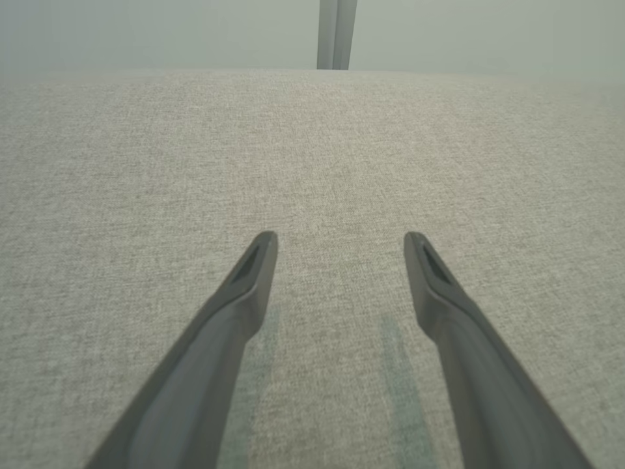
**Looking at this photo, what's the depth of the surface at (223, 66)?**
roughly 565 mm

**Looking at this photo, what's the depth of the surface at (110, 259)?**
roughly 133 mm

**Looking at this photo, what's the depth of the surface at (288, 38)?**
roughly 554 mm

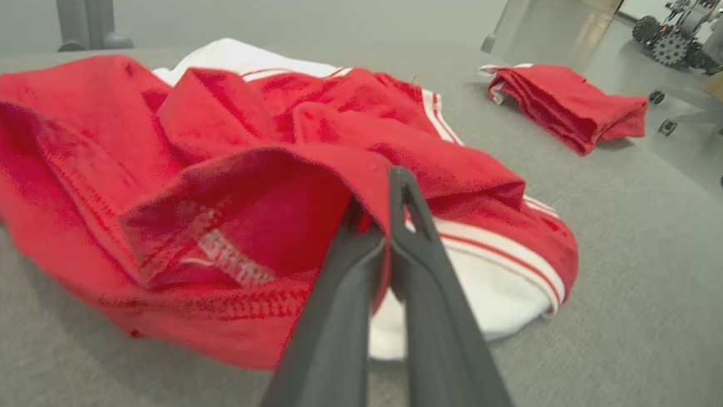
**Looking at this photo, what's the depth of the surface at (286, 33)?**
roughly 735 mm

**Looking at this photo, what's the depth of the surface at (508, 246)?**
roughly 209 mm

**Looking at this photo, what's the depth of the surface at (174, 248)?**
roughly 140 mm

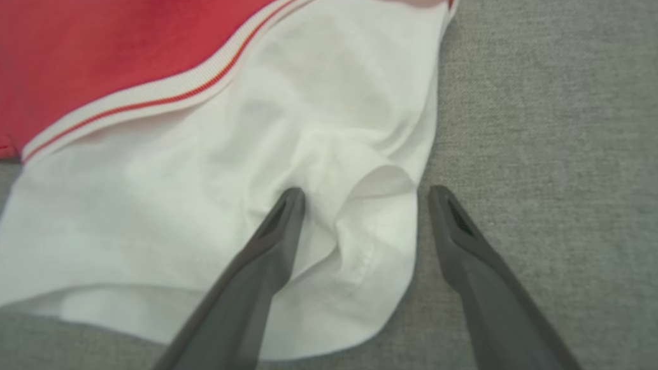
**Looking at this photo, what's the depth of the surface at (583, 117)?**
roughly 90 mm

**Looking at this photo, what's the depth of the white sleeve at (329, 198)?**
roughly 94 mm

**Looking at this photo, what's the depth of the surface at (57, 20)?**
roughly 123 mm

